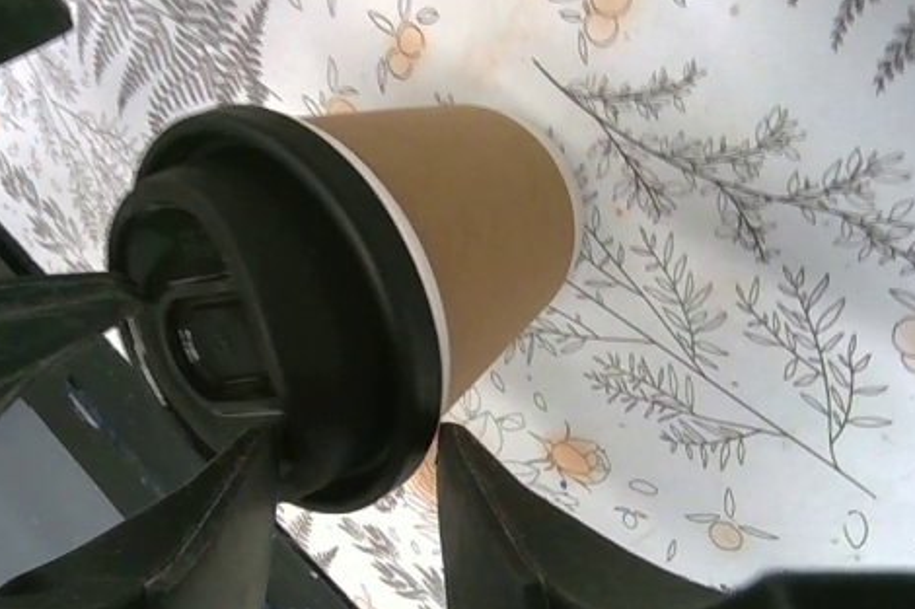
What's the fingertip-to-target distance if the target is the cloth near x=744, y=392?
A. 213 mm
B. 113 mm
B.

